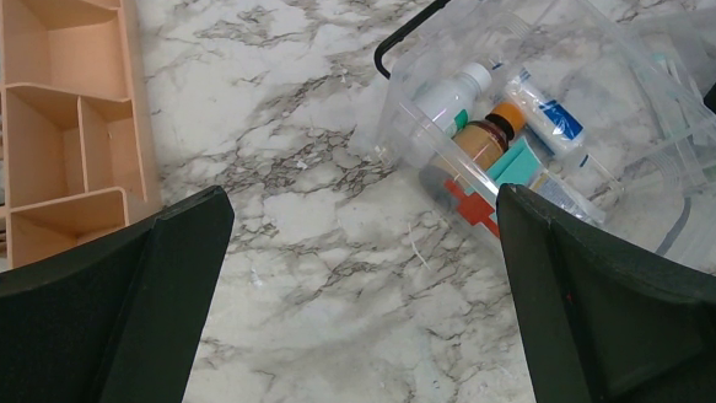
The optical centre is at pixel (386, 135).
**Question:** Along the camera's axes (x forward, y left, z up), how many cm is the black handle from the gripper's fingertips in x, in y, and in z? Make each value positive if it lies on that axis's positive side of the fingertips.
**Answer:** [20.4, -0.1, 7.2]

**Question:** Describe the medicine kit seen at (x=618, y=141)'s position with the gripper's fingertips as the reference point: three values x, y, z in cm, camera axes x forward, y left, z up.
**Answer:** [30.4, -22.7, 1.2]

